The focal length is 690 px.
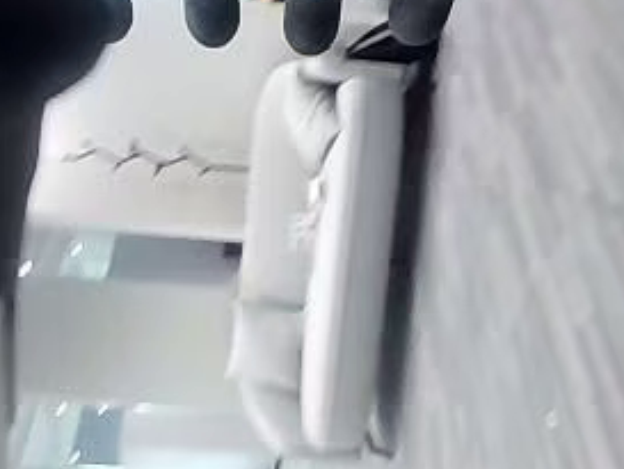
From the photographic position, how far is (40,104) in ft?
0.221

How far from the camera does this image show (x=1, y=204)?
2.94 inches

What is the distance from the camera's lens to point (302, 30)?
0.596 feet

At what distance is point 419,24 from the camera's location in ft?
0.538

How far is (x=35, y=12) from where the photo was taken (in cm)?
5.9
